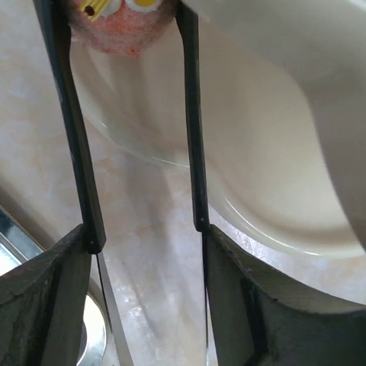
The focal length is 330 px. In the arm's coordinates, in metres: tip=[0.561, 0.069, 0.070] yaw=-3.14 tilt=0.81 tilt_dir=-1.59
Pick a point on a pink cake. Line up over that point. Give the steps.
Pink cake: at (120, 30)
Going straight down, the gripper lands at: (148, 217)
Gap right in the picture: about -0.013 m
Gap up in the picture: about 0.083 m
Picture right, in the arm's axes = (cos(yaw), sin(yaw)) = (cos(-3.14), sin(-3.14)) = (-1.000, -0.002)
Picture up, in the arm's axes = (-sin(yaw), cos(yaw)) = (0.002, -1.000)
Move = gap right * picture right + gap up * picture up = -0.013 * (-1.000, -0.002) + 0.083 * (0.002, -1.000) = (0.013, -0.083) m
Target = tip + move = (0.561, 0.069) + (0.013, -0.083) = (0.574, -0.014) m
Length of the move = sqrt(0.013^2 + (-0.083)^2) = 0.084 m
Lined up already (within 0.02 m)? 0.084 >= 0.02, so no
